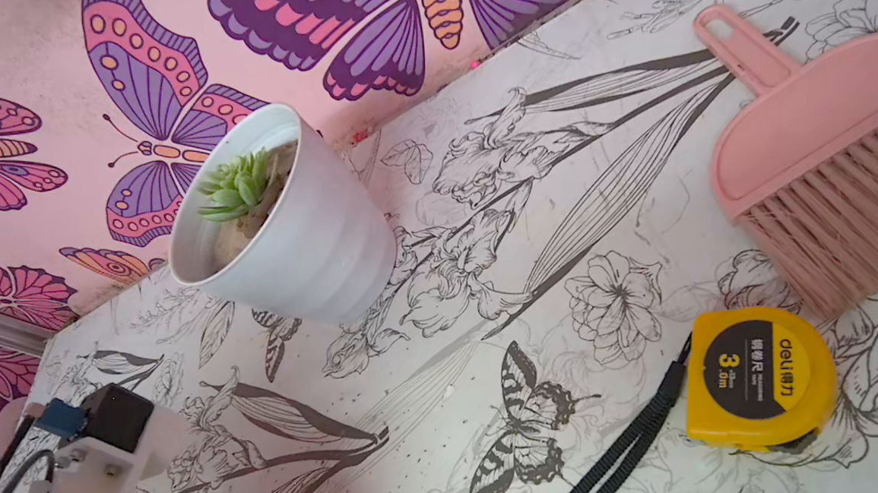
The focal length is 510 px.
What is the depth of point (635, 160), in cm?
31.4
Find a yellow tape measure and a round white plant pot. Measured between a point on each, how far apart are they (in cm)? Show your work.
Yellow tape measure: at (759, 372), depth ~ 20.9 cm
Round white plant pot: at (313, 271), depth ~ 33.1 cm
Gap across the image ~ 22.5 cm
Depth gap = 33.1 - 20.9 = 12.2 cm
Straight-line distance = sqrt(gap across the image**2 + depth gap**2) = sqrt(22.5**2 + 12.2**2) = 25.6 cm
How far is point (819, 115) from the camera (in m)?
0.254
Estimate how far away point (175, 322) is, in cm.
56.2
